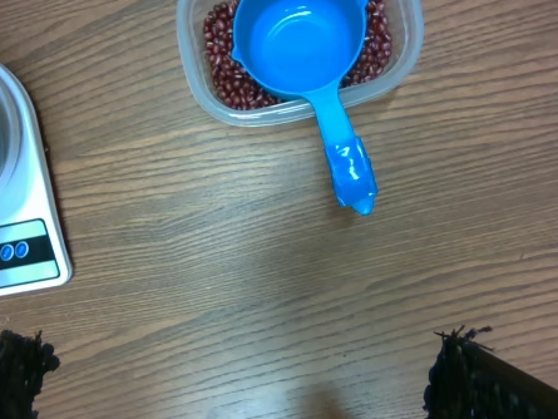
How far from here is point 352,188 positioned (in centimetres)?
26.3

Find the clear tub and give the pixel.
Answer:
(270, 117)

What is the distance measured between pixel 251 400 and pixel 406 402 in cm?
13.4

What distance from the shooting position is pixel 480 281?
0.353 meters

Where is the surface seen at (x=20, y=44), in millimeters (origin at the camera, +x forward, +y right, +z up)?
(342, -231, 148)

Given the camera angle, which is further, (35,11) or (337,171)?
(35,11)

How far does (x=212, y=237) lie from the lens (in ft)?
1.155

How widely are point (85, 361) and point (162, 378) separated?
0.241 ft

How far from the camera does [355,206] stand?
0.270m

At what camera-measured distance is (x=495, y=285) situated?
353 mm

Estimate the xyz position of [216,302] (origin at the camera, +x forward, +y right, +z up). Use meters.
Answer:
(0.355, -0.056, -0.082)

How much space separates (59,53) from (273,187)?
22.4cm

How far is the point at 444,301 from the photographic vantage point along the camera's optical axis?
0.354 m

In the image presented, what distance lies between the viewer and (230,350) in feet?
1.173

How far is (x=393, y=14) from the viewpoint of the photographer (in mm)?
290

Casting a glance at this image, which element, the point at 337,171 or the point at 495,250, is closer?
the point at 337,171

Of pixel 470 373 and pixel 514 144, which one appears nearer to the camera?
pixel 470 373

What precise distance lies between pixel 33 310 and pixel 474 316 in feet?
1.282
